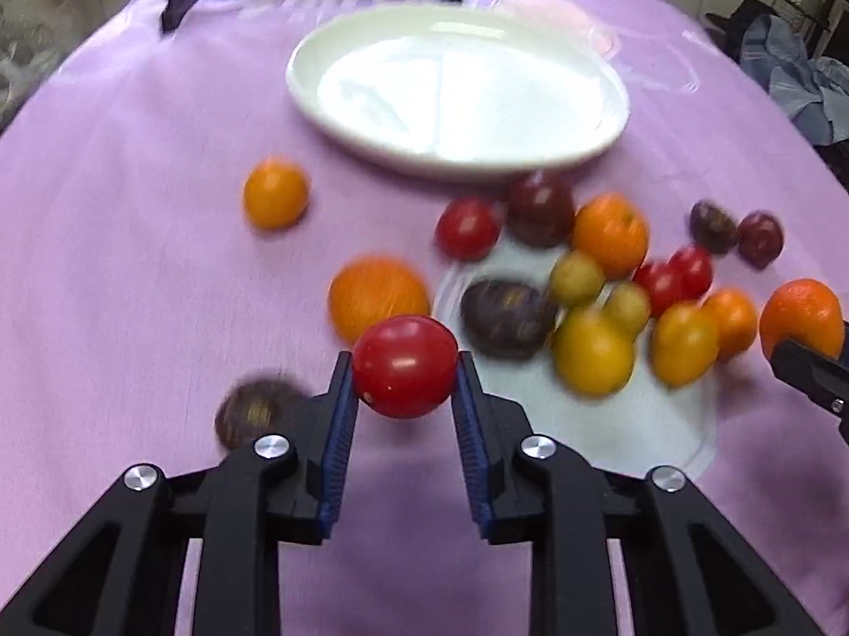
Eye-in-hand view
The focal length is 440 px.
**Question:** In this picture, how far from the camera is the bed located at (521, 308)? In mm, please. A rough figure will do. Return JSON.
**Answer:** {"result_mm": null}

**Question:** Find a red tomato and give the pixel. Return JSON.
**Answer:** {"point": [404, 364]}

**Question:** Locate a dark fruit with one point. Return JSON.
**Answer:** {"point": [255, 412]}

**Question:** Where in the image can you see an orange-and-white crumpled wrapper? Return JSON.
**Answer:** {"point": null}

**Question:** Where in the image can you see a white plate? Return JSON.
**Answer:** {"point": [600, 141]}

**Question:** Looking at the lone orange located at (276, 194), how wide is it? In mm, please. A rough figure will do. Return JSON.
**Answer:** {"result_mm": 37}

